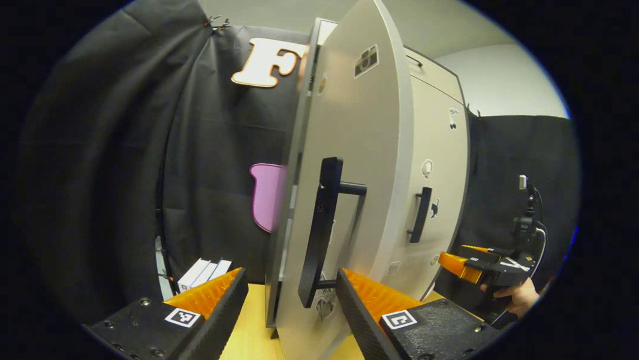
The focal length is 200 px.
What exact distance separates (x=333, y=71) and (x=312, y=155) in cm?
15.4

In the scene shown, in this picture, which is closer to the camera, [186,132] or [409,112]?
[409,112]

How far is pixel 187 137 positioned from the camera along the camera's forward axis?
0.521 m

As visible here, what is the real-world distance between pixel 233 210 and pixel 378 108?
638mm

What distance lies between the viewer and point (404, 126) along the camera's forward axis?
0.405ft

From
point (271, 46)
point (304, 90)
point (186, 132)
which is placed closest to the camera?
point (304, 90)

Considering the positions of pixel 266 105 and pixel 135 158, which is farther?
pixel 266 105

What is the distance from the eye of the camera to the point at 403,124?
0.123 metres

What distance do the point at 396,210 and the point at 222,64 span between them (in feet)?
2.695

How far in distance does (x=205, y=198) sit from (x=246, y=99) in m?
0.438

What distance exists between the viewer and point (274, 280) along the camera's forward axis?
0.349 m

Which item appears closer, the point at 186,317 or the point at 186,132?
the point at 186,317

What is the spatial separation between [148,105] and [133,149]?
0.500 ft

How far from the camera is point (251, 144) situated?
2.045 feet

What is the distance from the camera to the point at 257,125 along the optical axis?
2.035 feet

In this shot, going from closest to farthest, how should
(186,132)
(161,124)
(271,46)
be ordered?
(161,124), (186,132), (271,46)

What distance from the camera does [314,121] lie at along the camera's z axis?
0.300 meters

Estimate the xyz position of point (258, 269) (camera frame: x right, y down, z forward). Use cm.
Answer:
(-24.2, 42.0, 68.5)

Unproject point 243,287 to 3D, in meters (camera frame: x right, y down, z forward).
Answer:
(-0.055, 0.093, 0.116)

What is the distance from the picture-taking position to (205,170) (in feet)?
1.919

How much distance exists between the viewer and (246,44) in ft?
1.862

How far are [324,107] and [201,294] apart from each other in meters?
0.285

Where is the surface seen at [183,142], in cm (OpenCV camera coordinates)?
(-44.8, -15.0, 51.1)
